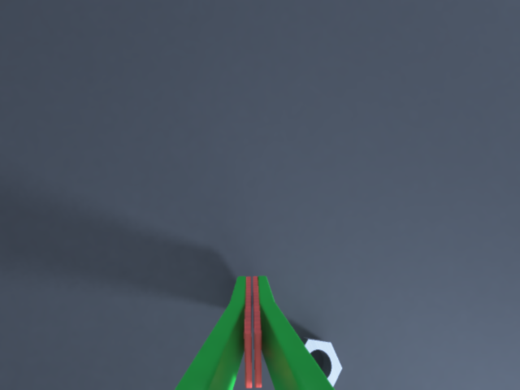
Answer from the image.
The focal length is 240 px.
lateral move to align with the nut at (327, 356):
right: 3.6cm
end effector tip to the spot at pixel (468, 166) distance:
19.7cm
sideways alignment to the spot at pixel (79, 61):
left: 12.7cm
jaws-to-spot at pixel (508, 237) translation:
right: 17.9cm; up: 1.5cm; forward: 4.2cm
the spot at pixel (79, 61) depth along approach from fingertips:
7.9cm
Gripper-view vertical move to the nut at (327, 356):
down
